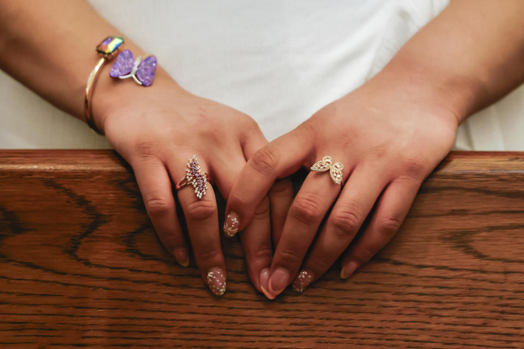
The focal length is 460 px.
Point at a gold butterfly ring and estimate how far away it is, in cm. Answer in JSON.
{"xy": [331, 168], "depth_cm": 27.1}
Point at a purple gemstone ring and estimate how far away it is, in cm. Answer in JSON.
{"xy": [195, 178], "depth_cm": 27.0}
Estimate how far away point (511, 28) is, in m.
0.334
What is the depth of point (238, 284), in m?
0.268
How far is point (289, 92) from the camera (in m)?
0.352
